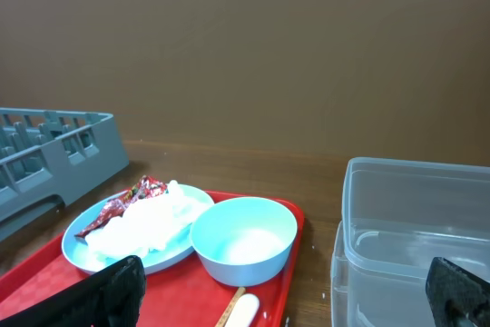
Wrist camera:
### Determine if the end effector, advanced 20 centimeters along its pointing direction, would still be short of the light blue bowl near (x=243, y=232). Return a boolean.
true

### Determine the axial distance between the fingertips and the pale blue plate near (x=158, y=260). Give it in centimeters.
about 19.1 centimeters

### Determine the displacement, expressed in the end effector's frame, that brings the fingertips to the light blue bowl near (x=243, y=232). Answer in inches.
2.2 inches left, then 6.8 inches down, then 9.4 inches forward

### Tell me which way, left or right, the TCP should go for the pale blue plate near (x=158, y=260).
left

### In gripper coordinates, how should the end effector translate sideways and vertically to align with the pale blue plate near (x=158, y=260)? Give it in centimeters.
15.0 centimeters left, then 17.5 centimeters down

